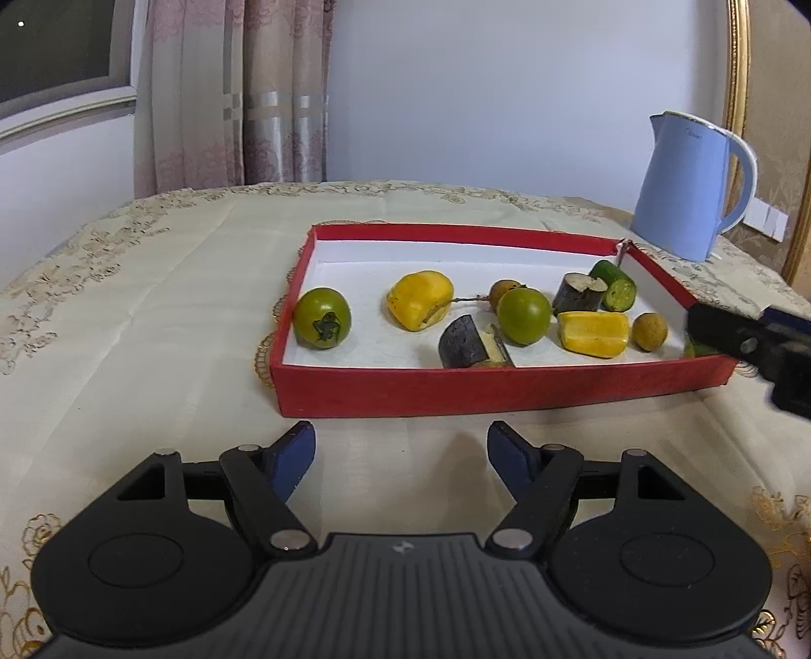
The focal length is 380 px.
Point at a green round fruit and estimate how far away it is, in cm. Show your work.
Location: (523, 316)
Opposite edges: (524, 287), (524, 346)
Apparent size = 346 - 287 = 59 px
Actual size ≈ 3.8 cm
Distance from the camera = focal length × actual size / apparent size = 380 × 3.8 / 59 = 24.5 cm
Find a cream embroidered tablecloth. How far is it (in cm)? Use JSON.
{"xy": [151, 315], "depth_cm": 24.2}
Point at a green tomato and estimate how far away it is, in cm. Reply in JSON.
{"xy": [321, 318], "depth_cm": 20.3}
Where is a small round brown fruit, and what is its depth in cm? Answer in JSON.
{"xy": [649, 331], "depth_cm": 23.4}
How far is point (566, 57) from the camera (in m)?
0.82
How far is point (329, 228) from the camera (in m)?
0.31
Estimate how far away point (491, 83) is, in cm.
95.5
